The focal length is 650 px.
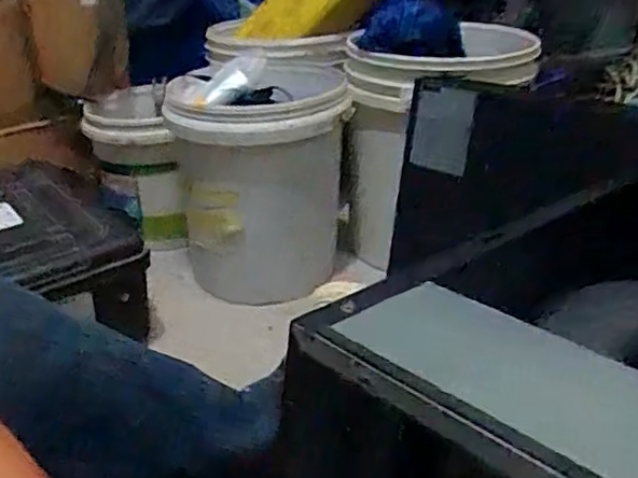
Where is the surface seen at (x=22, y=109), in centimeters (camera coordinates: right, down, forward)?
(-55.5, -24.4, 116.4)

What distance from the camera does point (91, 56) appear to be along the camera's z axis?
1.177m

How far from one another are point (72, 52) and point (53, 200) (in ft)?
1.120

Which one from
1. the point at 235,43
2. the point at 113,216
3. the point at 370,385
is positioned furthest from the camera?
the point at 235,43

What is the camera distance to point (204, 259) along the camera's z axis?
1074mm

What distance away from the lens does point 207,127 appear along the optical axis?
91.5 centimetres

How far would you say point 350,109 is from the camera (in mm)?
1021

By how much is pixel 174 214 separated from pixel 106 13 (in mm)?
422

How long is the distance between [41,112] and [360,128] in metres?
0.589

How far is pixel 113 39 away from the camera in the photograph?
4.073 ft

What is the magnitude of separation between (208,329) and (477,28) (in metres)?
0.736

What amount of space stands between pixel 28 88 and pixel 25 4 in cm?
14.9

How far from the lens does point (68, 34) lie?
116.2cm

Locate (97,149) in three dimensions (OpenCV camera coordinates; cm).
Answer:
(-40.1, -16.3, 114.1)

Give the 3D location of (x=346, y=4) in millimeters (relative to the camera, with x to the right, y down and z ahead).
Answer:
(46, -428, 1205)

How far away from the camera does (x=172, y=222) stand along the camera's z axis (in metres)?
1.155

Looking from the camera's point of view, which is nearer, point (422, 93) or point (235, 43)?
point (422, 93)

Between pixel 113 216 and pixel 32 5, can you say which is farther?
pixel 32 5

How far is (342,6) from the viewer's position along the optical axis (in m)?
1.212

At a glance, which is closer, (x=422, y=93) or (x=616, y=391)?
(x=616, y=391)

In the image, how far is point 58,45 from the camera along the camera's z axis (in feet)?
3.794

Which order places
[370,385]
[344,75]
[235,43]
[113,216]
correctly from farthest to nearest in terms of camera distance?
[235,43] → [344,75] → [113,216] → [370,385]

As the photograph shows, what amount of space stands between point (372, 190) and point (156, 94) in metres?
0.463
